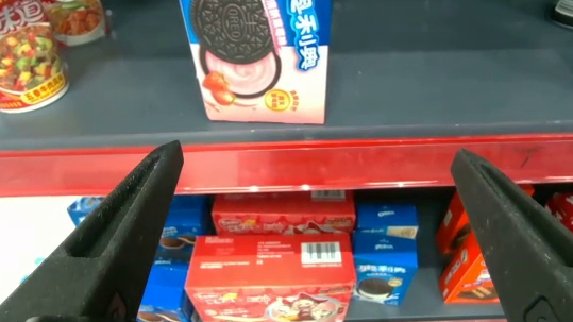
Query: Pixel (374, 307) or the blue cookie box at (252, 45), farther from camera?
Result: pixel (374, 307)
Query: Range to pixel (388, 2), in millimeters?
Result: around 440 millimeters
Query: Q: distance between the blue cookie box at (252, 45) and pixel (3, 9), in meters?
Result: around 0.189 meters
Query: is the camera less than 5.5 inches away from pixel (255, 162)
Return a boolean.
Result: false
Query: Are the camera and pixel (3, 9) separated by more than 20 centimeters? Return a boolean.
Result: true
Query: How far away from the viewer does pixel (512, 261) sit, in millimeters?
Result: around 86 millimeters
